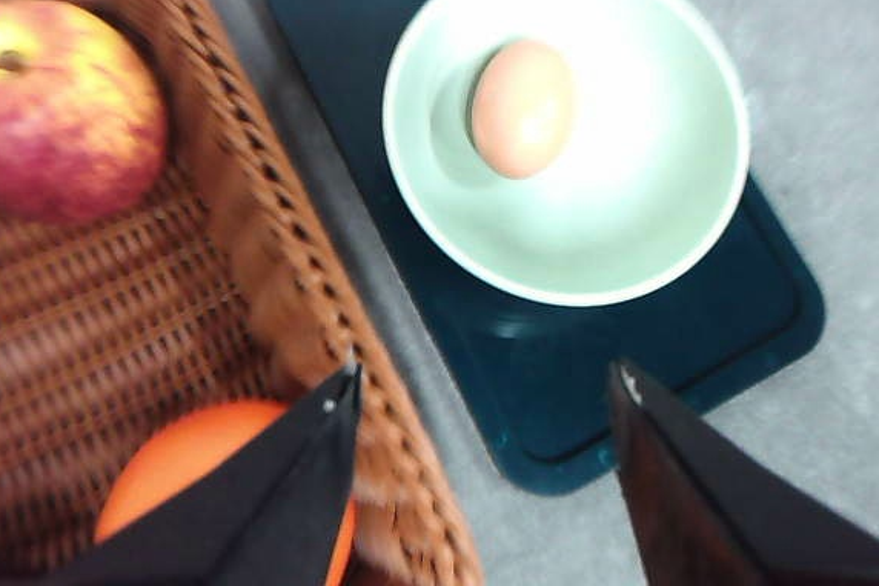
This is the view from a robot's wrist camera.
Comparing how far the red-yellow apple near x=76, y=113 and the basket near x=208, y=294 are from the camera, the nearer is the red-yellow apple.
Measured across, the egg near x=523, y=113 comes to 4.3 cm.
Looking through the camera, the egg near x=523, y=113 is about 29.2 cm away.
